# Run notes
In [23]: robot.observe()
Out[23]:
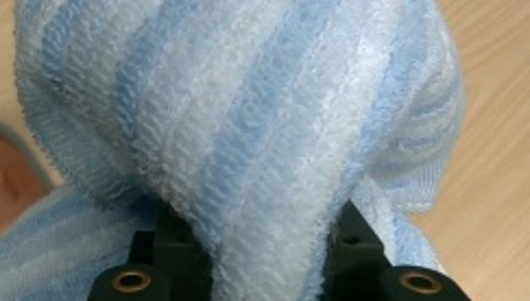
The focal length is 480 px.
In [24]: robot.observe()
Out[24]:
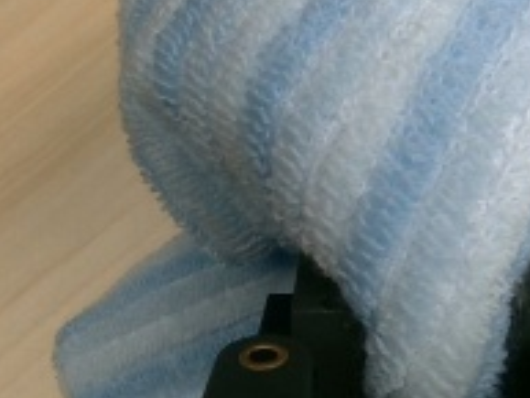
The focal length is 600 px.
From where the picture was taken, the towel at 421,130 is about 3 in away.
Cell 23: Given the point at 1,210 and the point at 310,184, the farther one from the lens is the point at 1,210.
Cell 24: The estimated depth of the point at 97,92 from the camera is 11 in.
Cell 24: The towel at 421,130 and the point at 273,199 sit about 1 in from each other.
